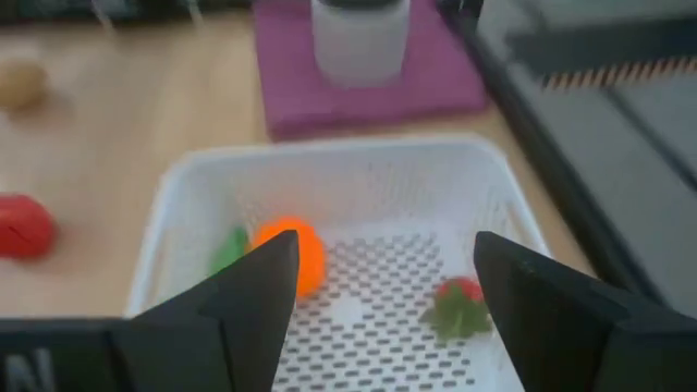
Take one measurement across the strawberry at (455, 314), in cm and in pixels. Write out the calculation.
True span ≈ 4.0 cm
Edges: (445, 281), (463, 338)
Span in the image = √((463 - 445)² + (338 - 281)²) = 60 px
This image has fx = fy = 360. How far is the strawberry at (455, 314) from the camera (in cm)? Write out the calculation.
Depth = focal length × true span / span in the image = 360 × 4.0 / 60 = 24.0 cm
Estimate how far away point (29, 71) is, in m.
0.340
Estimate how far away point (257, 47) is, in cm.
40.4
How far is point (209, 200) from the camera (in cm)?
22.6
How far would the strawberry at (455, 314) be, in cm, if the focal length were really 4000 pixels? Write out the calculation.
Depth = focal length × true span / span in the image = 4000 × 4.0 / 60 = 266.7 cm
